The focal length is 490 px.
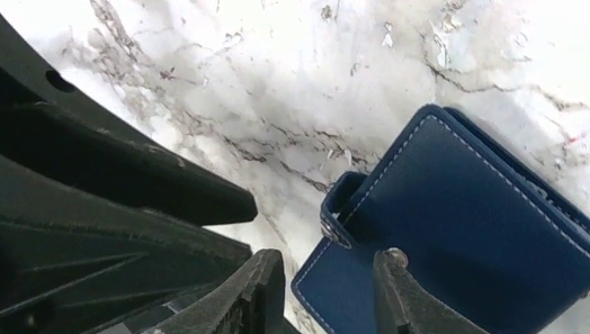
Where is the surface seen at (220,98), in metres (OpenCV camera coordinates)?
(-0.037, -0.034, 0.251)

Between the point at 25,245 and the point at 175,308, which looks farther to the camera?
the point at 175,308

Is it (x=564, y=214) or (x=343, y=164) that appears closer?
(x=564, y=214)

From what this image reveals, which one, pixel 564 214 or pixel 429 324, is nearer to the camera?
pixel 429 324

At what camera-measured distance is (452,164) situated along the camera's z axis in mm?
146

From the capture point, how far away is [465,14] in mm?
159

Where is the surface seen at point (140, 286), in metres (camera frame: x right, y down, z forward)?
(-0.051, 0.040, 0.166)

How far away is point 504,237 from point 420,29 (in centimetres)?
7.8

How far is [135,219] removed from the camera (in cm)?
15.0

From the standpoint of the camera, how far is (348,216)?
17.2 cm

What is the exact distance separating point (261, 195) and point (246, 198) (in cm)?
5.8

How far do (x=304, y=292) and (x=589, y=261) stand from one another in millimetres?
107

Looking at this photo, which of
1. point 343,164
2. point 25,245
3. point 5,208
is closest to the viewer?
point 5,208

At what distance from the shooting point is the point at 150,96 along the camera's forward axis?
0.294 metres

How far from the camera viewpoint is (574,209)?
0.465 ft

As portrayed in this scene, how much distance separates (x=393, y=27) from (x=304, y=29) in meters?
0.043

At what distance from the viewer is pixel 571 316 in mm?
150

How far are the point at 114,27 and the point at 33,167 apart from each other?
15.8cm

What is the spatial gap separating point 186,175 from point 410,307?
0.347 ft

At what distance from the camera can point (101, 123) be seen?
0.168m

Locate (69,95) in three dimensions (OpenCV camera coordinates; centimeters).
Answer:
(-7.2, -2.3, 16.6)

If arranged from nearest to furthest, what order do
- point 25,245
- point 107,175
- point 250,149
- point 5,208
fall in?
point 5,208 < point 25,245 < point 107,175 < point 250,149

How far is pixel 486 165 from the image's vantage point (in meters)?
0.140
